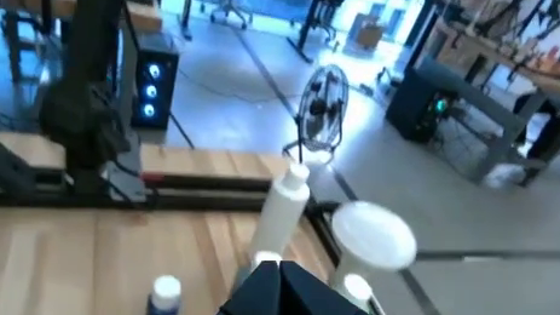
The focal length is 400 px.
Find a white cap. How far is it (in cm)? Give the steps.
Pixel: (167, 288)
Opposite edges: (166, 275), (166, 309)
Size in the image = 309 - 275 = 34 px
Actual size ≈ 3.2 cm
Distance = focal length * actual size / size in the image = 400 * 3.2 / 34 = 37.6 cm
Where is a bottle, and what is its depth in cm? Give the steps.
Pixel: (288, 194)
Opposite edges: (264, 205), (299, 219)
Size in the image = sqrt((299 - 264)^2 + (219 - 205)^2) = 38 px
Actual size ≈ 4.8 cm
Distance = focal length * actual size / size in the image = 400 * 4.8 / 38 = 50.5 cm
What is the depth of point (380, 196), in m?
2.512
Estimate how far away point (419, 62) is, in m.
3.548
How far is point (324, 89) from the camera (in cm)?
245.4
